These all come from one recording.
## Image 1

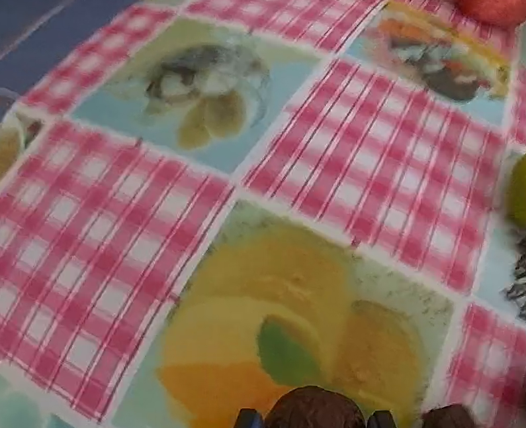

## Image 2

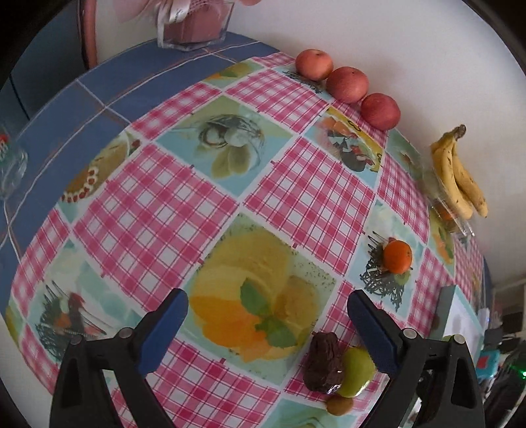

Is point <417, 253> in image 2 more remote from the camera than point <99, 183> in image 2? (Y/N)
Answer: Y
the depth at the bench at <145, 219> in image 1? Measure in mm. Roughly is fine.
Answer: 185mm
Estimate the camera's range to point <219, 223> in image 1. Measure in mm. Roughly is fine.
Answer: 185mm
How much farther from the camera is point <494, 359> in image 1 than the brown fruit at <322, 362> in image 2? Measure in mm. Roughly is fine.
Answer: 28mm
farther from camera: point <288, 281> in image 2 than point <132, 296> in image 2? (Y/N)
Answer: Y
